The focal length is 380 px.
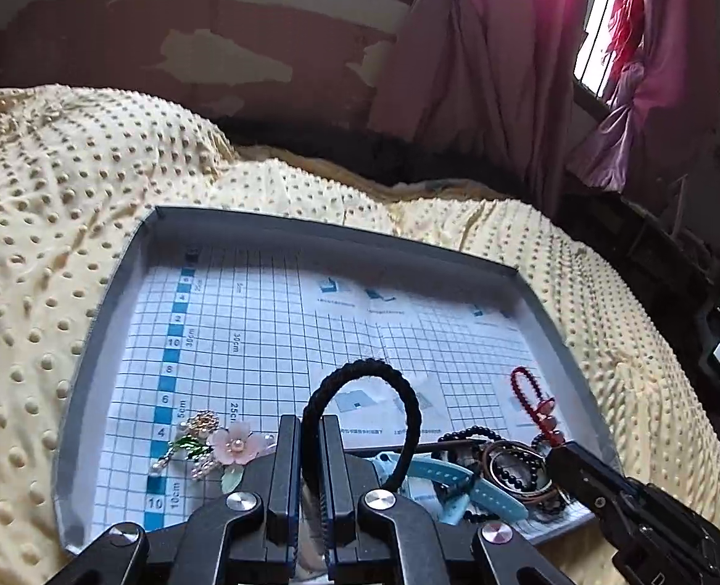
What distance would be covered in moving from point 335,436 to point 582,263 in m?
0.64

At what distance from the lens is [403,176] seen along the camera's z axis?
3.132ft

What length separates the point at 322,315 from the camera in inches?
10.61

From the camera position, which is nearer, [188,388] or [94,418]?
[94,418]

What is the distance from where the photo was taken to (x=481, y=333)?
322mm

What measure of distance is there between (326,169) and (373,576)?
821 mm

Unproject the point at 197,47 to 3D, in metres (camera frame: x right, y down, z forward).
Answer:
(-0.413, -0.696, 0.820)

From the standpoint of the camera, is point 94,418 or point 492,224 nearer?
point 94,418

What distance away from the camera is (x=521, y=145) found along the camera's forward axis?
1.03 metres

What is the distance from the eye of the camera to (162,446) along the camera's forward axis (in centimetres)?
16.1

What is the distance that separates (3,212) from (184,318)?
0.579 ft

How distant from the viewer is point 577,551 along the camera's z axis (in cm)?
17.9

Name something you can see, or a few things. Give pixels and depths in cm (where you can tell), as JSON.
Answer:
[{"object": "grey tray", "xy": [140, 253], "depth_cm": 23.4}, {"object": "black braided hair tie", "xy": [363, 389]}, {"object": "flower brooch", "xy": [221, 447], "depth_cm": 16.1}, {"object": "blue watch strap", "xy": [449, 478], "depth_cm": 18.3}]

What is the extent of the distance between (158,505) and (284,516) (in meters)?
0.12

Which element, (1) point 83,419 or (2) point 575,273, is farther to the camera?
(2) point 575,273

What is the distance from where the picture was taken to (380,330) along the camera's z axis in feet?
0.93

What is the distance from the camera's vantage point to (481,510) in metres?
0.19

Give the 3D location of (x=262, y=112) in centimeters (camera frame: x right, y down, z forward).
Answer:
(-25.9, -51.9, 97.3)
